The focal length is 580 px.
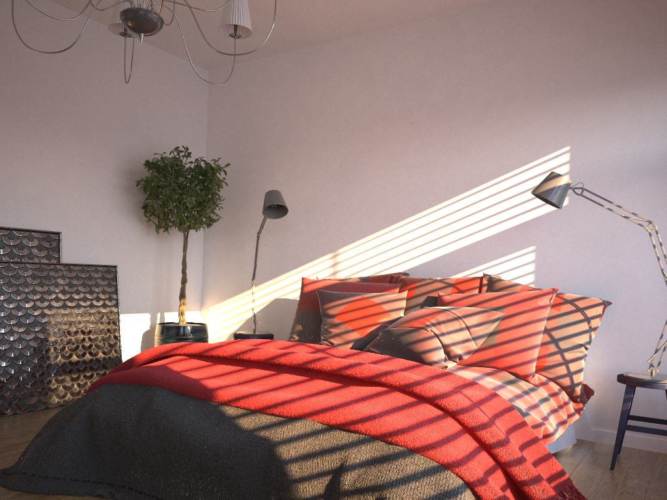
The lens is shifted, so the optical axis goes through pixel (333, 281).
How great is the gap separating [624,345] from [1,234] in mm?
4075

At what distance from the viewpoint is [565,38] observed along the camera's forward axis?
12.3 ft

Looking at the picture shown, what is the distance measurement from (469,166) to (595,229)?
0.95 meters

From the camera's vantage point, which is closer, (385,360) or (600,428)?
(385,360)

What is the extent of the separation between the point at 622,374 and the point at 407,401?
5.69 feet

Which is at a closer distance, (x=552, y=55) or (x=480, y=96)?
(x=552, y=55)

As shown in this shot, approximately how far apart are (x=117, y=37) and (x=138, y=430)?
11.7ft

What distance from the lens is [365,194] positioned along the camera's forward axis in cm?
454

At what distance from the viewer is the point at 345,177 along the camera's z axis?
15.2 feet

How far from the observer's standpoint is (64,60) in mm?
4285

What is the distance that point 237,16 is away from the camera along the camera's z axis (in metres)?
2.71

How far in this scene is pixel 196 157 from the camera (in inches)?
213

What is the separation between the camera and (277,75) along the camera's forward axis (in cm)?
504

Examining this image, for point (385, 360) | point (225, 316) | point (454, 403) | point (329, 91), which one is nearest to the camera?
point (454, 403)

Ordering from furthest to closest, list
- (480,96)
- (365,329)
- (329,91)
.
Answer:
(329,91)
(480,96)
(365,329)

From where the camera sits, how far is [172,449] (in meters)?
2.28

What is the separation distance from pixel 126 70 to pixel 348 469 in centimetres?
409

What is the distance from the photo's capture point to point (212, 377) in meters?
2.51

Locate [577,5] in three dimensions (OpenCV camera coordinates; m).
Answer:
(1.56, -1.77, 3.70)

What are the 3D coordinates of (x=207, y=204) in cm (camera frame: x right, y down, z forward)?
(-105, -65, 481)

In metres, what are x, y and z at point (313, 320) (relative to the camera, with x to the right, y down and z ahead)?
(-0.13, 0.26, 3.89)

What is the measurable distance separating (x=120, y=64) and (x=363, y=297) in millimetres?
2836

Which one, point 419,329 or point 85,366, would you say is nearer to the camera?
point 419,329
